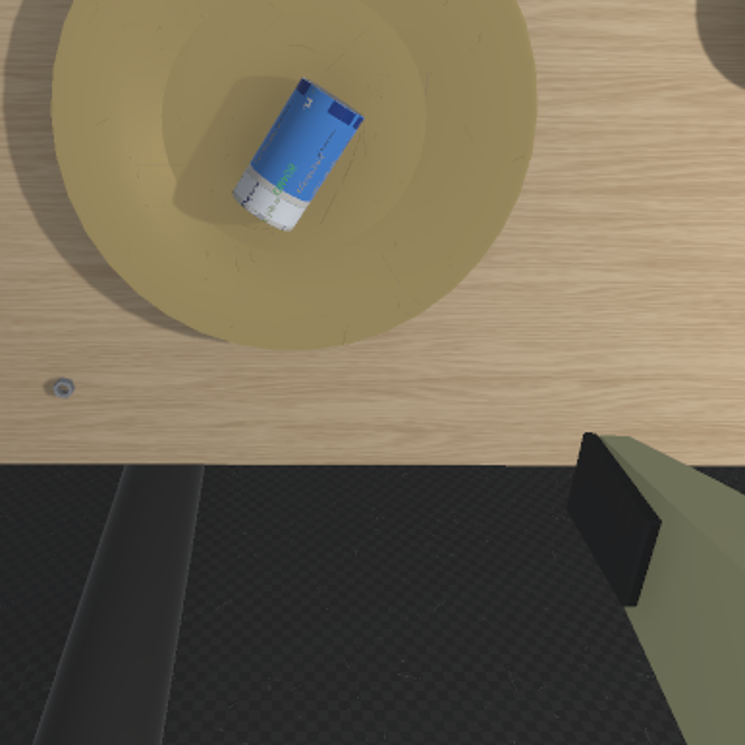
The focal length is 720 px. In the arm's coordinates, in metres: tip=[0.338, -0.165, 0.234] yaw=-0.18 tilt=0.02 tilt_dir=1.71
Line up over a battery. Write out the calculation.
Battery: at (296, 155)
Spot straight below the gripper: (268, 180)
Gap right in the picture ~ 0.011 m
Gap up in the picture ~ 0.011 m
Picture right, in the arm's axes = (cos(yaw), sin(yaw)) = (cos(-0.18), sin(-0.18)) = (0.984, -0.179)
Picture up, in the arm's axes = (-sin(yaw), cos(yaw)) = (0.179, 0.984)
Move = gap right * picture right + gap up * picture up = 0.011 * (0.984, -0.179) + 0.011 * (0.179, 0.984) = (0.013, 0.009) m
New position = tip + move = (0.338, -0.165) + (0.013, 0.009) = (0.351, -0.156) m
Length of the move = sqrt(0.013**2 + 0.009**2) = 0.016 m
Already lined up (within 0.02 m)? 0.016 < 0.02, so yes
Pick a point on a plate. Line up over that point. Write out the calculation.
Plate: at (230, 56)
Spot straight below the gripper: (268, 180)
Gap right in the picture ~ -0.019 m
Gap up in the picture ~ 0.048 m
Picture right, in the arm's axes = (cos(yaw), sin(yaw)) = (cos(-0.18), sin(-0.18)) = (0.984, -0.179)
Picture up, in the arm's axes = (-sin(yaw), cos(yaw)) = (0.179, 0.984)
Move = gap right * picture right + gap up * picture up = -0.019 * (0.984, -0.179) + 0.048 * (0.179, 0.984) = (-0.010, 0.051) m
New position = tip + move = (0.338, -0.165) + (-0.010, 0.051) = (0.328, -0.114) m
Length of the move = sqrt((-0.010)**2 + 0.051**2) = 0.052 m
Already lined up (within 0.02 m)? 0.052 >= 0.02, so no
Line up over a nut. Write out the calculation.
Nut: at (64, 392)
Spot straight below the gripper: (268, 180)
Gap right in the picture ~ -0.108 m
Gap up in the picture ~ -0.127 m
Picture right, in the arm's axes = (cos(yaw), sin(yaw)) = (cos(-0.18), sin(-0.18)) = (0.984, -0.179)
Picture up, in the arm's axes = (-sin(yaw), cos(yaw)) = (0.179, 0.984)
Move = gap right * picture right + gap up * picture up = -0.108 * (0.984, -0.179) + (-0.127) * (0.179, 0.984) = (-0.129, -0.106) m
New position = tip + move = (0.338, -0.165) + (-0.129, -0.106) = (0.209, -0.271) m
Length of the move = sqrt((-0.129)**2 + (-0.106)**2) = 0.167 m
Already lined up (within 0.02 m)? 0.167 >= 0.02, so no
